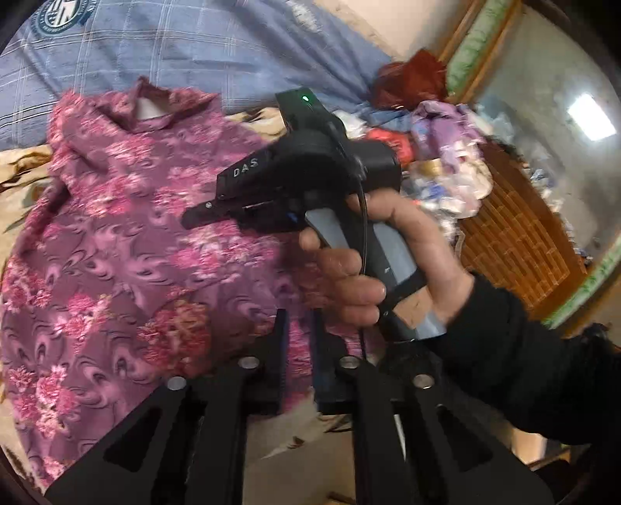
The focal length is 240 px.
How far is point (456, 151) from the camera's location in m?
0.523

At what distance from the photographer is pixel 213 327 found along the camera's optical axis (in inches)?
7.83

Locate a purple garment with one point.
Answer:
(136, 233)

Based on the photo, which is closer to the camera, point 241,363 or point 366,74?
point 241,363

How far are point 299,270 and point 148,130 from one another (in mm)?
364

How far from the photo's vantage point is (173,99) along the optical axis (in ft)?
1.067

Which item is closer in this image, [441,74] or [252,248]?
[252,248]

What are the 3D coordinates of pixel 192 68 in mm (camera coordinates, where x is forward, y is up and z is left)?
(340, 378, 220)

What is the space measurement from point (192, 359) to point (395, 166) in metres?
0.210

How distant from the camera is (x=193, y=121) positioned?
36.9cm

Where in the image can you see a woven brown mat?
(516,241)

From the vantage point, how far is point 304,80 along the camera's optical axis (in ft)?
1.663

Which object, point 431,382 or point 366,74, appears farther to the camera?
point 366,74

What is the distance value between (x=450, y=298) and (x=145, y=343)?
0.766 feet

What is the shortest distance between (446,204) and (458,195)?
0.053m

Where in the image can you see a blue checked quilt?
(155, 47)

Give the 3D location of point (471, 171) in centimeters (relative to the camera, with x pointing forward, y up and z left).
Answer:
(53.3, 24.0, -49.8)

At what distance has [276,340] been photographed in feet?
0.309

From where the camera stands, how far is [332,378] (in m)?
0.075

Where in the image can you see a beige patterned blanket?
[16,167]

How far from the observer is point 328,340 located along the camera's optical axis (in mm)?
96
